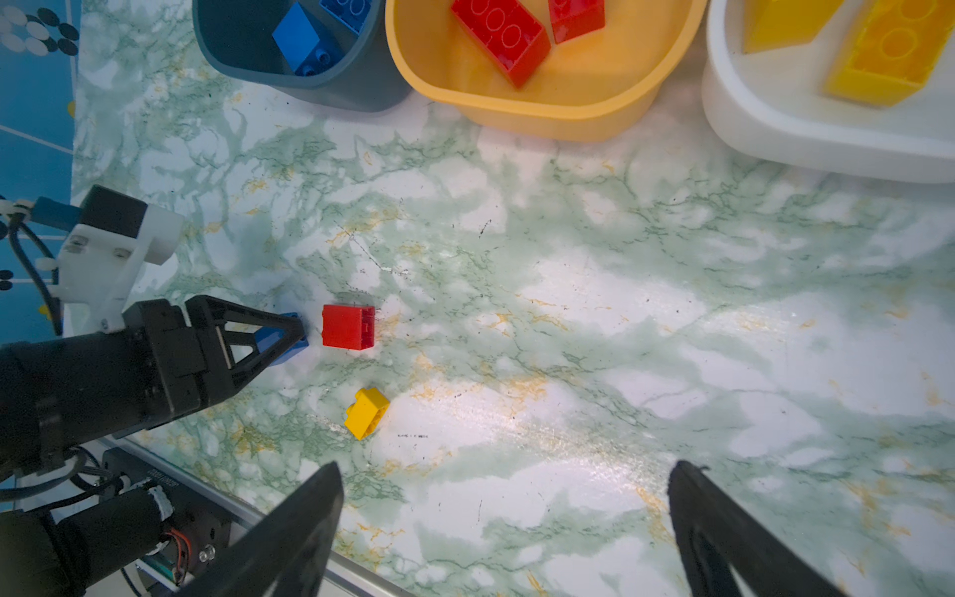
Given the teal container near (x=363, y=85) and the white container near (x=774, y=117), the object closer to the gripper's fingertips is the white container.
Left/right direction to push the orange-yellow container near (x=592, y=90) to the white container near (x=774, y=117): right.
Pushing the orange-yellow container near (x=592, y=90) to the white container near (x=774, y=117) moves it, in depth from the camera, closer
